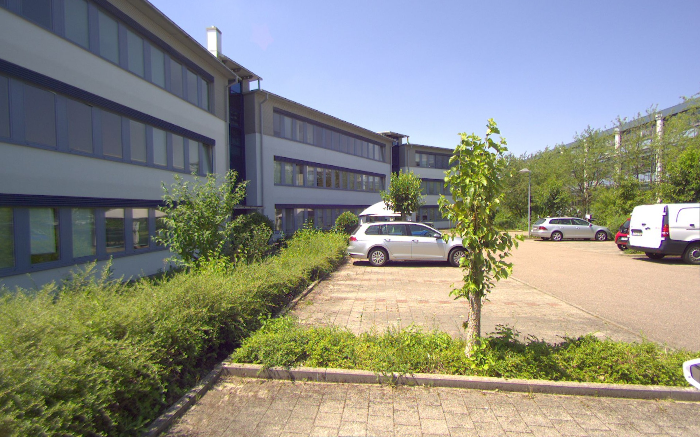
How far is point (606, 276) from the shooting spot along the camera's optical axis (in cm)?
888

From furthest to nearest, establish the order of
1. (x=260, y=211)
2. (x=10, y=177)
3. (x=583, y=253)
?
1. (x=260, y=211)
2. (x=583, y=253)
3. (x=10, y=177)

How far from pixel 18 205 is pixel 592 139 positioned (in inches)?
1540

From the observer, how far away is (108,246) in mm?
12783

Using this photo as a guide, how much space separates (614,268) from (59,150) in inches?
641

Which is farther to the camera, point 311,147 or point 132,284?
point 311,147

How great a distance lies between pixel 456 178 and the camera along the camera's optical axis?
12.0ft

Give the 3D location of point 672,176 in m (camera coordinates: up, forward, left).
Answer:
(1.68, 13.94, -12.43)

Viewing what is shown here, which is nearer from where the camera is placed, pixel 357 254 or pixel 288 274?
pixel 288 274

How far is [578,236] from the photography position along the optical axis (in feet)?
74.7

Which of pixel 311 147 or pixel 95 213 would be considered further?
pixel 311 147

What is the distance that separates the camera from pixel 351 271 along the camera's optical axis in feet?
33.4

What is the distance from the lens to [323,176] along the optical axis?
29997 millimetres

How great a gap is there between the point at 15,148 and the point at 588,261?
16706mm

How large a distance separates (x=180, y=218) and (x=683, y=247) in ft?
47.9

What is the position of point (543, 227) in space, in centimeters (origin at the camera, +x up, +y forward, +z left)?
(-36, 2242, -1194)

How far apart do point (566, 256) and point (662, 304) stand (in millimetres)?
7123

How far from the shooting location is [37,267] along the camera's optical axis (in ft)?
32.1

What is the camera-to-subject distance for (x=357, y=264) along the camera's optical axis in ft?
38.0

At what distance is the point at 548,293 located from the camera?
718 cm

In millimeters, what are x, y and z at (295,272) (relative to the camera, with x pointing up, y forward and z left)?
(-933, 6815, 1079)

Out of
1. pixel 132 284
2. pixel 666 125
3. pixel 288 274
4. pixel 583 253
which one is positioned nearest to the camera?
pixel 288 274

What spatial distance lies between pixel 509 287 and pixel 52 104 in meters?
13.2
